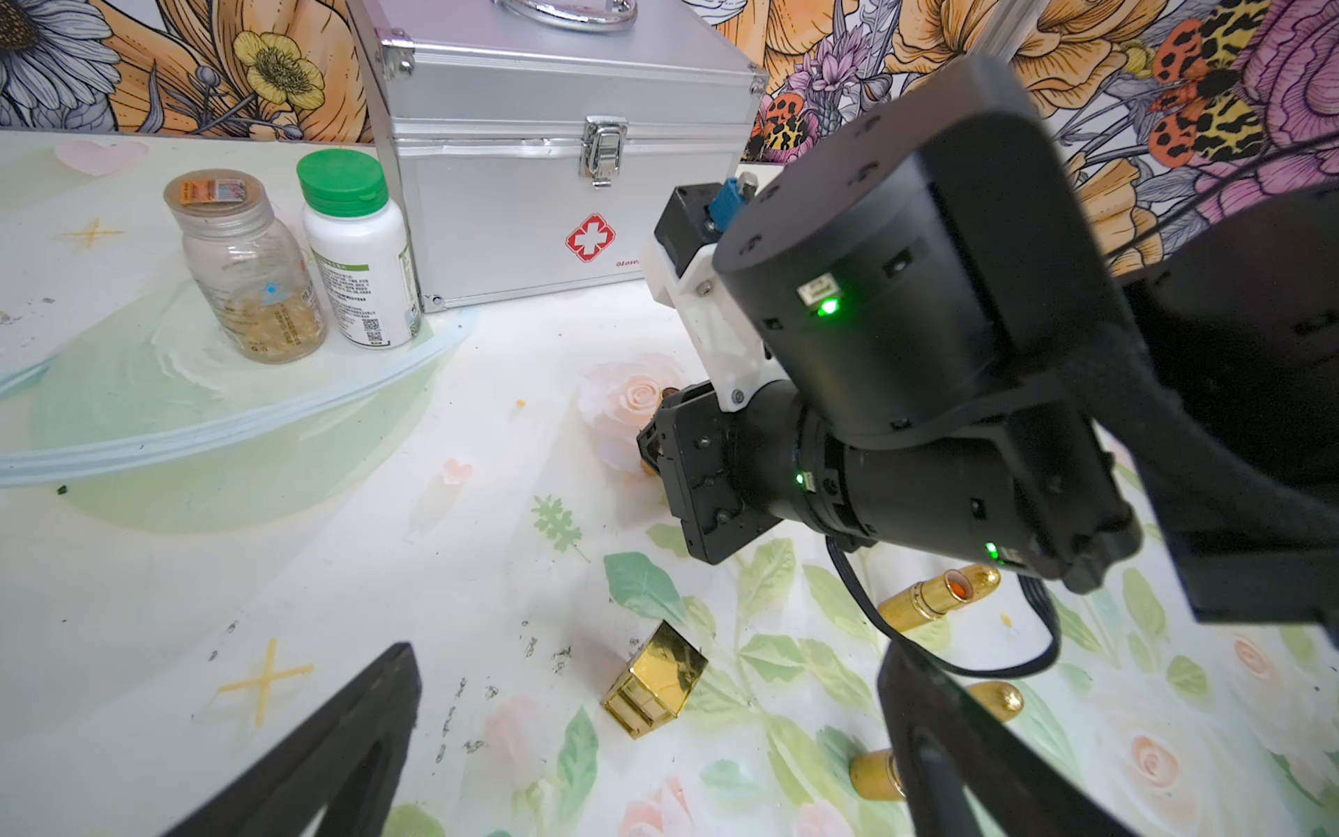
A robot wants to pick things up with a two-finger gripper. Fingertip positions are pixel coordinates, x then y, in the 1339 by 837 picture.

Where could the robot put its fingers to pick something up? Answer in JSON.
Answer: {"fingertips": [[149, 273], [298, 215]]}

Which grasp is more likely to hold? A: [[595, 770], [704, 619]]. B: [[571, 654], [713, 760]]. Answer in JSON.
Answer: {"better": "B", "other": "blocked"}

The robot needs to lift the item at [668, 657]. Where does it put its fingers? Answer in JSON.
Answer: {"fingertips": [[611, 643], [695, 724]]}

